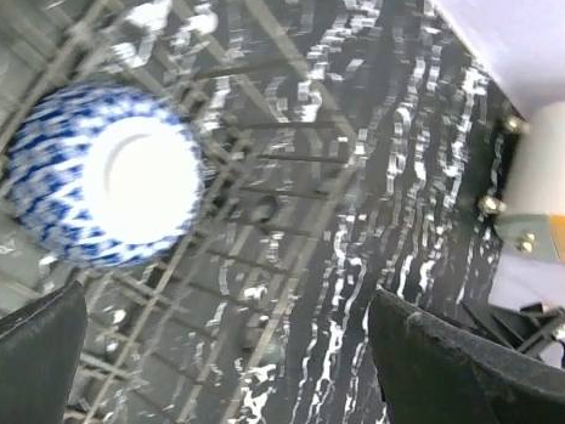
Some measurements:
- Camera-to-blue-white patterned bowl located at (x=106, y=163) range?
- 9.7in
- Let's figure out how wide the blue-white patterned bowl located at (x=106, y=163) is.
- 4.2in
